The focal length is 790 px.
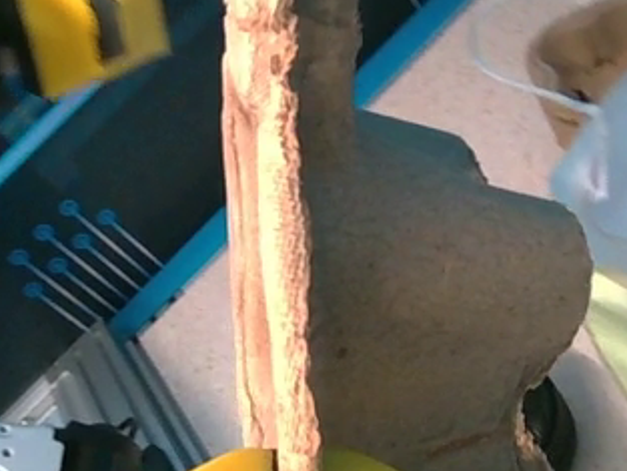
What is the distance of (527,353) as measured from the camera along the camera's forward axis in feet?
0.374

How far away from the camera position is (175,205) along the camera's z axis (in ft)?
2.884

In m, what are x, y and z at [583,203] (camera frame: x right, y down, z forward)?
(0.106, -0.013, 0.310)

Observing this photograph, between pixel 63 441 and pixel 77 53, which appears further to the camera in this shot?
pixel 63 441

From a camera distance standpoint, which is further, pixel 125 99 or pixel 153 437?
pixel 125 99

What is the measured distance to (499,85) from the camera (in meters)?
0.763

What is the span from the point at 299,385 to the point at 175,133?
78.9 centimetres

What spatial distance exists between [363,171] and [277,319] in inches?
1.04

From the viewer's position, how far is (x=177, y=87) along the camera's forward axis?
82.0cm

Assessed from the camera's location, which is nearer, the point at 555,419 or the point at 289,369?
the point at 289,369

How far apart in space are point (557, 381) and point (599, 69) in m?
0.249

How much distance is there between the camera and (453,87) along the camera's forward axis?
799 millimetres

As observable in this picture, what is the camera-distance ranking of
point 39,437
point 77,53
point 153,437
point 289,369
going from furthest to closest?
point 153,437 > point 39,437 > point 77,53 > point 289,369

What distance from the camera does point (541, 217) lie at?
0.371 feet

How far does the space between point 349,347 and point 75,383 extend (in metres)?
0.805

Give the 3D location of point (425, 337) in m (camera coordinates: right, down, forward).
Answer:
(0.014, 0.013, 0.102)

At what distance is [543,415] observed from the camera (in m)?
0.486

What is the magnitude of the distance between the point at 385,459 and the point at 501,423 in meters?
0.022

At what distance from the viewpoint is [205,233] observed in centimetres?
89.4

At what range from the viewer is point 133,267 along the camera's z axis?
88.5 centimetres

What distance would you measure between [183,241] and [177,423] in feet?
0.804

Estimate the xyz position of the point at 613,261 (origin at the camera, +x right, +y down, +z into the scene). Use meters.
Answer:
(0.105, 0.009, 0.279)

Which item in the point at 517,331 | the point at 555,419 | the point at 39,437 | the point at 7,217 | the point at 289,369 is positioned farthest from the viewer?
the point at 7,217
